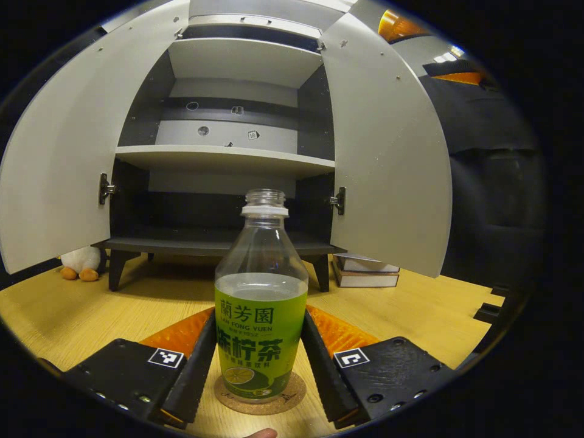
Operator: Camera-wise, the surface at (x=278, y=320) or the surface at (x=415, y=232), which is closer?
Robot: the surface at (x=278, y=320)
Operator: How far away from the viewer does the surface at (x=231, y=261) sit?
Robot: approximately 0.105 metres
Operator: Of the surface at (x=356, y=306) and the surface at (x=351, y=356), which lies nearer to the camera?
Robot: the surface at (x=351, y=356)
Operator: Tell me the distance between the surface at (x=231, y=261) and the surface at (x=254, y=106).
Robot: approximately 0.663 metres
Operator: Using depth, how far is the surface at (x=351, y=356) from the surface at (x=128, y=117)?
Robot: approximately 0.482 metres
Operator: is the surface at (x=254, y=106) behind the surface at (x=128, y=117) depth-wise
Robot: yes
